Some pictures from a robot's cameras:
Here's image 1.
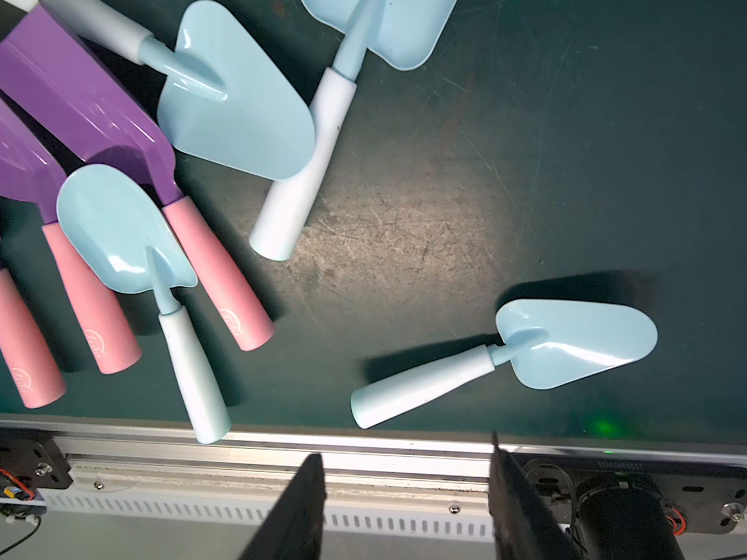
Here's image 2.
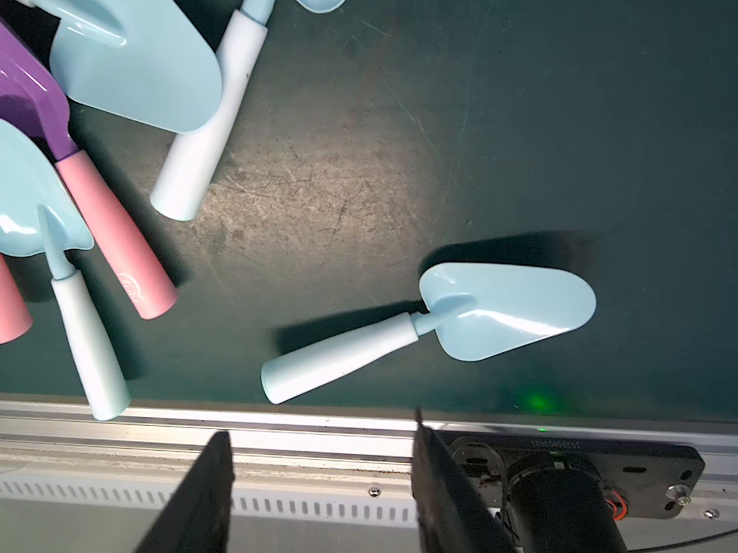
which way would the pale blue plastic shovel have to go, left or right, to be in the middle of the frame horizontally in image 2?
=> left
